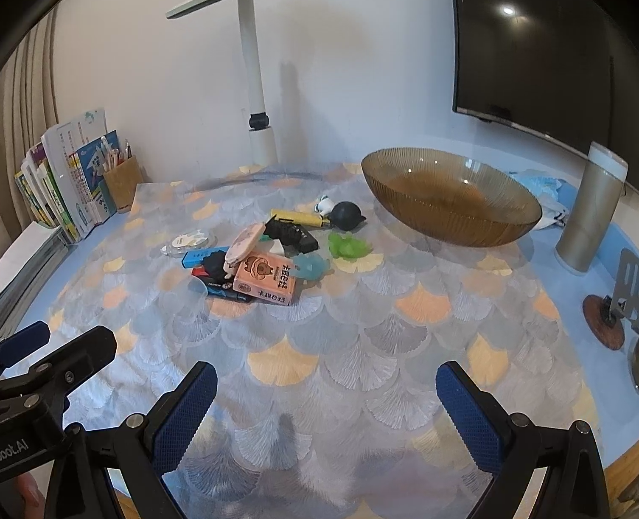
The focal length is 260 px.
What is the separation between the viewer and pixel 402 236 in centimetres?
32.7

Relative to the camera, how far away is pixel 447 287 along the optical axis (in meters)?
0.250

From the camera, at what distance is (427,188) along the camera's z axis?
411mm

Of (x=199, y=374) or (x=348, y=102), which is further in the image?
(x=348, y=102)

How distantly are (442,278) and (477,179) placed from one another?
0.852 feet

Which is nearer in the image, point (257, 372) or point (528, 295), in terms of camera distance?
point (257, 372)

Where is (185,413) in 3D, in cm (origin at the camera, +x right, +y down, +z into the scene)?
(-4.8, 5.3, 7.2)

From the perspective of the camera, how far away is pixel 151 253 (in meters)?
0.346

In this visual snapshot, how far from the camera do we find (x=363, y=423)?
0.153 metres

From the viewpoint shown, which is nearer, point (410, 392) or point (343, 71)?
point (410, 392)

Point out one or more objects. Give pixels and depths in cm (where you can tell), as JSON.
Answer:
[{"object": "pink card box", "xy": [264, 281], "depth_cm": 23.8}, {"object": "phone stand", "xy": [623, 302]}, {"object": "silver cylinder", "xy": [591, 213]}, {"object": "amber glass bowl", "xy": [451, 202]}, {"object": "black ball", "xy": [346, 216], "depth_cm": 32.7}, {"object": "monitor", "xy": [555, 60]}]

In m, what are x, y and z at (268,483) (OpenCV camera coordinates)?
(-0.035, 0.143, 0.122)

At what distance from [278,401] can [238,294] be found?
11.8cm

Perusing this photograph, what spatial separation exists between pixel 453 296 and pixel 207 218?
0.372 m

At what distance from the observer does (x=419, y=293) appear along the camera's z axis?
9.74 inches

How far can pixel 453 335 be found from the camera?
0.204m

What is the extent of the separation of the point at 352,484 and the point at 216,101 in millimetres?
631

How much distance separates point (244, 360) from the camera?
0.201m
